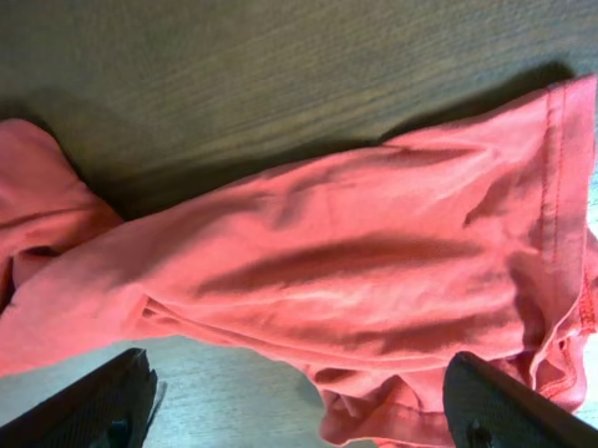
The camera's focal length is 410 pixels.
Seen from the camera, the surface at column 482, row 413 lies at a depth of 0.078 m.
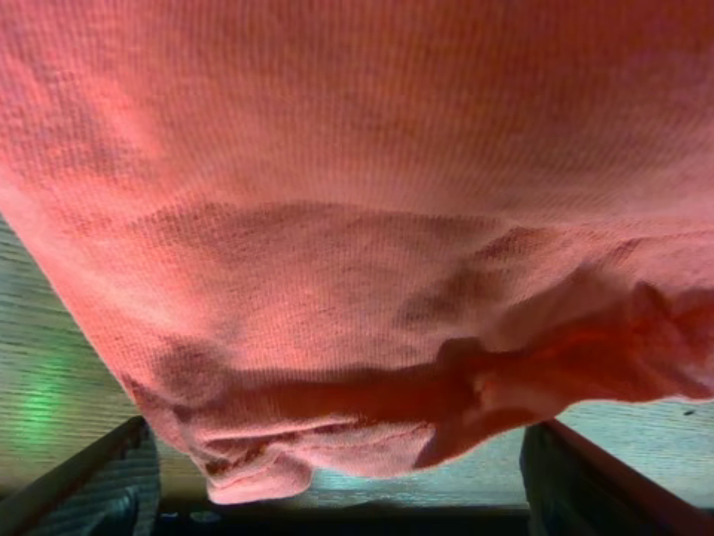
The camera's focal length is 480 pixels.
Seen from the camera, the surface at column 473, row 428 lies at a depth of 0.104 m.
